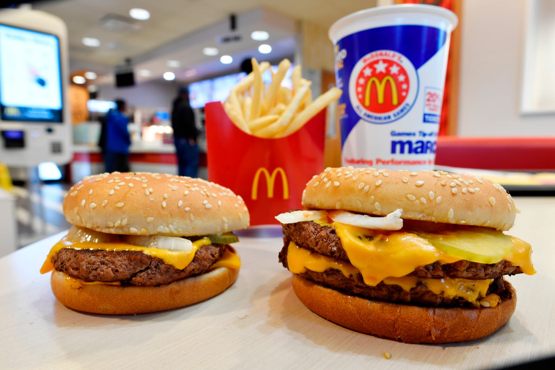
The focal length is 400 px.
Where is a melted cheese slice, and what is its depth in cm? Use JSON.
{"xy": [405, 252], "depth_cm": 17.7}
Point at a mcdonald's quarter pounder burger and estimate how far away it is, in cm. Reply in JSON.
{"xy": [404, 253], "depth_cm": 17.7}
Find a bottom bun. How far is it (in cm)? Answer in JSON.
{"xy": [404, 316], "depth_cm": 17.9}
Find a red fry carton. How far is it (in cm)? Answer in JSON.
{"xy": [263, 163], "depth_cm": 32.9}
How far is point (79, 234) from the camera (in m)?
0.226
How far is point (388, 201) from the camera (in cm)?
18.6
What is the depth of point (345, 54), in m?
0.309
